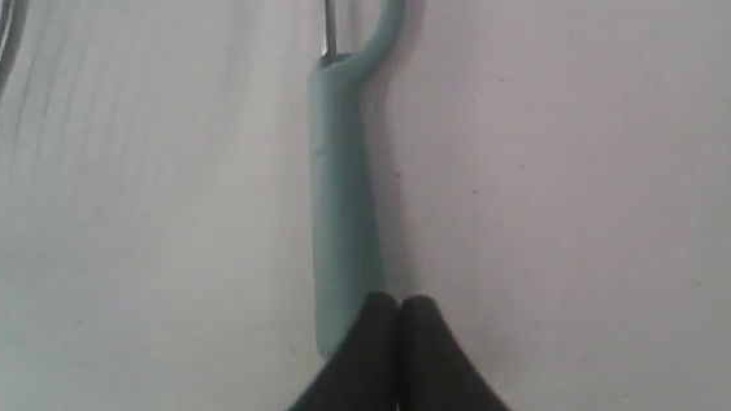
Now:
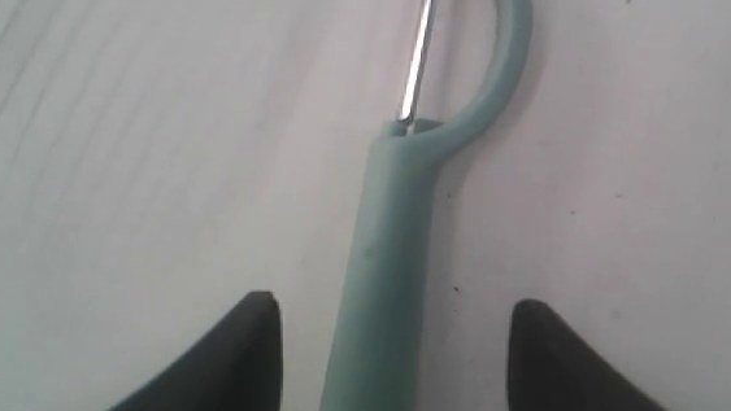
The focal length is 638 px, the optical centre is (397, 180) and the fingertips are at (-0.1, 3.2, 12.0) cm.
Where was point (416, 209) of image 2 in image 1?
[350, 117]
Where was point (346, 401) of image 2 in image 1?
[328, 258]
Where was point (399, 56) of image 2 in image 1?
[314, 14]
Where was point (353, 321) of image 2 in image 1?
[321, 203]
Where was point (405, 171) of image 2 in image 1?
[336, 89]
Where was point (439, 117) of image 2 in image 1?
[354, 50]
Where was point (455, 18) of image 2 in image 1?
out of view
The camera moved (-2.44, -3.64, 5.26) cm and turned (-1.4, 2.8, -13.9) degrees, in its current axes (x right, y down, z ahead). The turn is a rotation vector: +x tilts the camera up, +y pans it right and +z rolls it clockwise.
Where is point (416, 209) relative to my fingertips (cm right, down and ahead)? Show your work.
Same point in image 1: (350, 117)
Lens distortion: small
Without the rotation = (350, 117) rotated by (1.4, -2.8, 13.9) degrees = (337, 88)
Parallax in y = 88 - 209 = -121 px
Pixels from centre = 88 - 180 = -92 px
Depth = (focal length * move down - pixels from centre * move ahead) / parallax = (638 * (-3.64) - (-92) * 5.26) / (-121) = (-2322.32 - (-483.92)) / (-121) = -1838.4 / (-121) = 15.2 cm
Right of the camera = (x - centre x) * depth / focal length = (416 - 397) * 15.2 / 638 = 0.5 cm
Down from the camera = (y - centre y) * depth / focal length = (209 - 180) * 15.2 / 638 = 0.7 cm
From the fingertips = (right, down, depth) - fingertips = (0.5, 0.7, 15.2) - (-0.1, 3.2, 12.0) = (0.6, -2.5, 3.2) cm
Is that point where the fingertips would close? no
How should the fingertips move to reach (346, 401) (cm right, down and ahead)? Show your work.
Same point in image 1: (328, 258)
Lens distortion: small
Without the rotation = (328, 258) rotated by (1.4, -2.8, 13.9) degrees = (282, 220)
Parallax in y = 220 - 401 = -181 px
Pixels from centre = 220 - 180 = 40 px
Depth = (focal length * move down - pixels from centre * move ahead) / parallax = (638 * (-3.64) - 40 * 5.26) / (-181) = (-2322.32 - 210.4) / (-181) = -2532.72 / (-181) = 14.0 cm
Right of the camera = (x - centre x) * depth / focal length = (346 - 397) * 14.0 / 638 = -1.1 cm
Down from the camera = (y - centre y) * depth / focal length = (401 - 180) * 14.0 / 638 = 4.8 cm
From the fingertips = (right, down, depth) - fingertips = (-1.1, 4.8, 14.0) - (-0.1, 3.2, 12.0) = (-1.0, 1.6, 2.0) cm
Is that point where the fingertips would close? no
